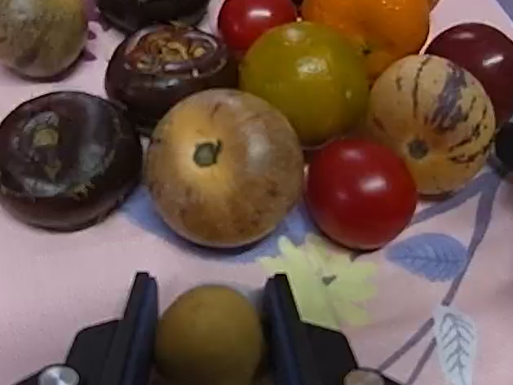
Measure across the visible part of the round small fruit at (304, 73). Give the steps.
Physical span ≈ 3.8 cm
Opposite edges: (263, 36), (360, 122)
Span in the image = √((360 − 263)² + (122 − 36)²) = 130 px
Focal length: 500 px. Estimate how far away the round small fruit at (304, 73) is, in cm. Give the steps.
Distance = focal length × physical span ÷ span in the image = 500 × 3.8 ÷ 130 = 14.6 cm
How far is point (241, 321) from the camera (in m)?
0.104
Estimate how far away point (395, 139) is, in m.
0.137
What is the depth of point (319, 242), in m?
0.139
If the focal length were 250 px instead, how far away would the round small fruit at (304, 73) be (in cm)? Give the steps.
Distance = focal length × physical span ÷ span in the image = 250 × 3.8 ÷ 130 = 7.3 cm
